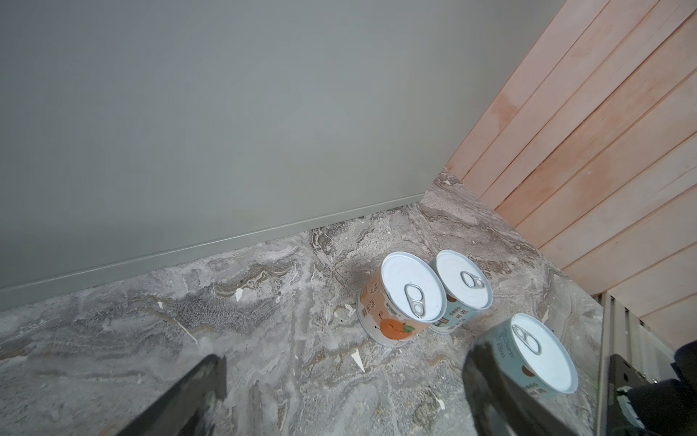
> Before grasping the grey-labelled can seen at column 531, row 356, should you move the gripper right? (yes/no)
yes
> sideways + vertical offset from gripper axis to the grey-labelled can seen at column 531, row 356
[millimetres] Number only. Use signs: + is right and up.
[195, -135]
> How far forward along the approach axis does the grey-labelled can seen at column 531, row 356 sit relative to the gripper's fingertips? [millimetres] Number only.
102
